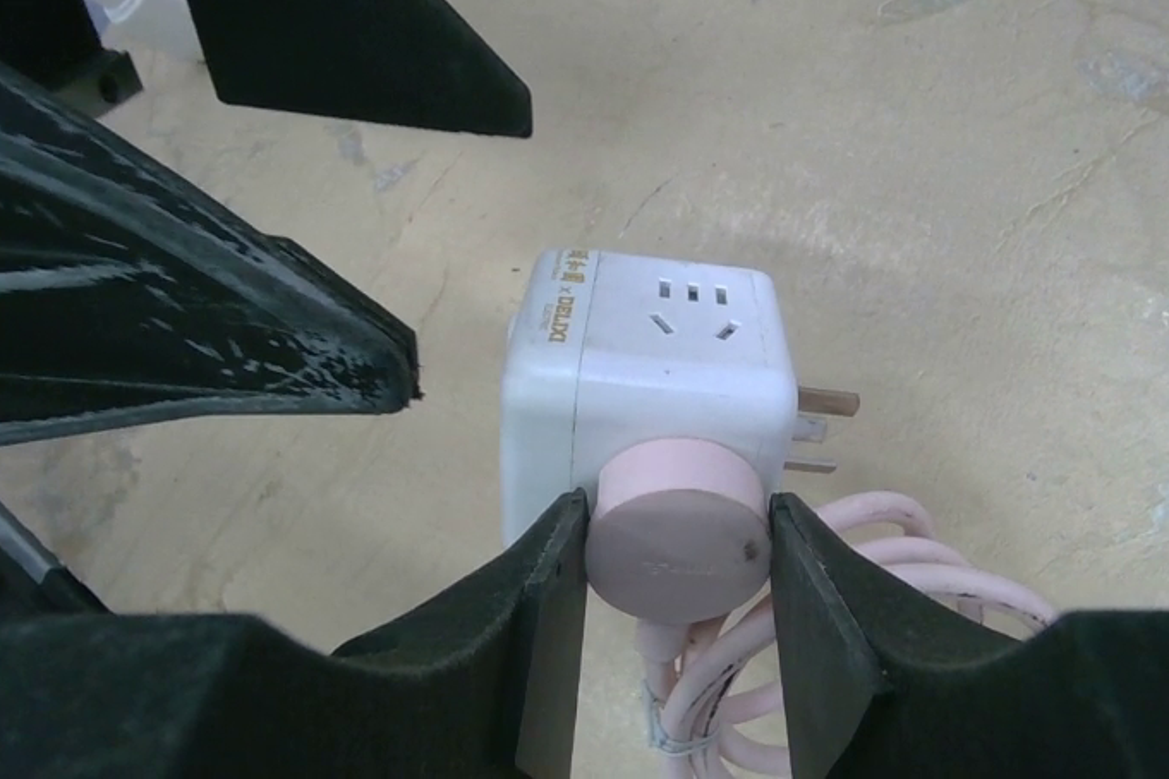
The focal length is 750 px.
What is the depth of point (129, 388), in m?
0.104
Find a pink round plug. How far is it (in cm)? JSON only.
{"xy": [680, 513], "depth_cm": 13.2}
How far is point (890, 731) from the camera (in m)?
0.060
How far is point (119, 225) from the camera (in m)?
0.088
